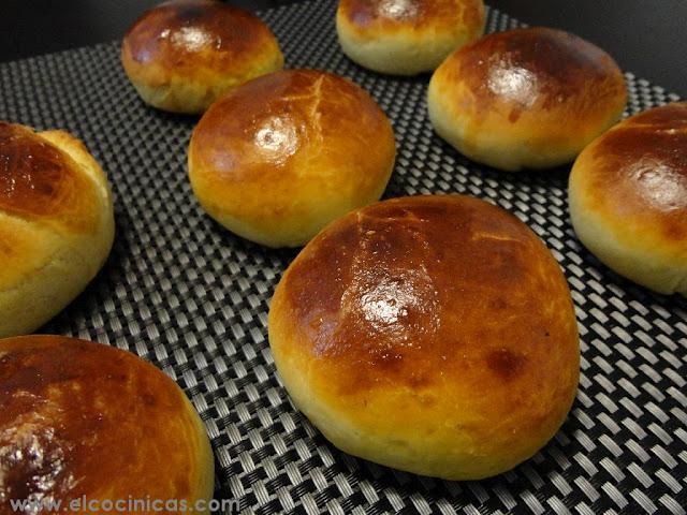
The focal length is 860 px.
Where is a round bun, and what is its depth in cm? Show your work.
Position in the image: (429, 337)
Opposite edges: (277, 288), (575, 386)
Size in the image = sqrt((575 - 277)^2 + (386 - 288)^2) = 314 px
True size ≈ 8.7 cm
Depth = focal length * true size / size in the image = 860 * 8.7 / 314 = 23.8 cm
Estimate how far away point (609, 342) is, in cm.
28.4
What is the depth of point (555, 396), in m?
0.235
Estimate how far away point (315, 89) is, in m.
0.317
